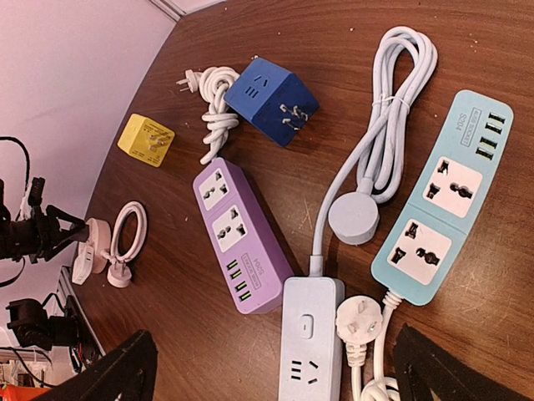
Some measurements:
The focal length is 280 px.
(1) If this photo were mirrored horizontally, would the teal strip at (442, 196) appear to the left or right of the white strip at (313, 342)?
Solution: Left.
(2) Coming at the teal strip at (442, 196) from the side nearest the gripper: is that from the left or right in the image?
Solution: Left.
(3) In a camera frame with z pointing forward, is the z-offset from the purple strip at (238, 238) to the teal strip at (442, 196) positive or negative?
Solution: Negative.
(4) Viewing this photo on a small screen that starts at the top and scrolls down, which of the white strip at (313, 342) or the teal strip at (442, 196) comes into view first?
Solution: The teal strip.
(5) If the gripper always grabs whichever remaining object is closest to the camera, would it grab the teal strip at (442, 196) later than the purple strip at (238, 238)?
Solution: No.
